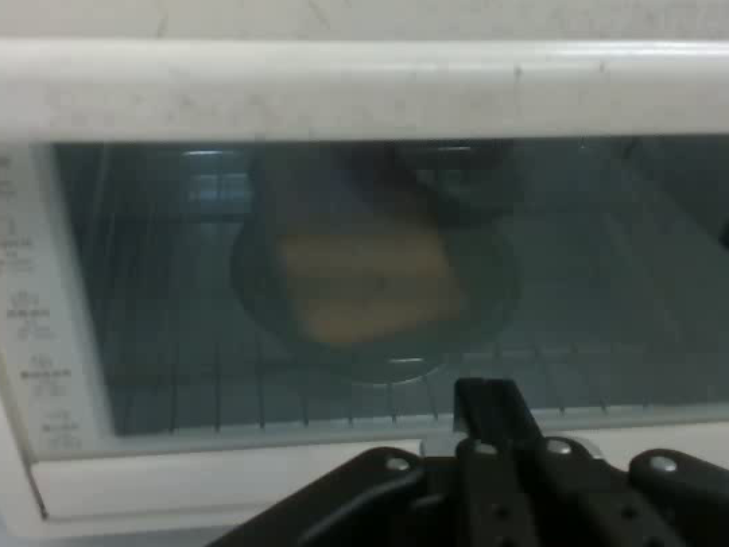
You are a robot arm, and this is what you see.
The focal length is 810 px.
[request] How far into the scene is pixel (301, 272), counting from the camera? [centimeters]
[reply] 33.7 centimeters, roughly.
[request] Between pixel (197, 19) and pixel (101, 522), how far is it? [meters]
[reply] Approximately 0.260 meters.
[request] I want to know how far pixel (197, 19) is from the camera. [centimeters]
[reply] 24.0 centimeters, roughly.
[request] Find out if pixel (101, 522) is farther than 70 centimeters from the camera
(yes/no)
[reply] No
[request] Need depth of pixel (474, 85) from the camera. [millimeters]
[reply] It's 210 millimeters away.
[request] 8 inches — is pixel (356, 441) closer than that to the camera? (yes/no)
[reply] No
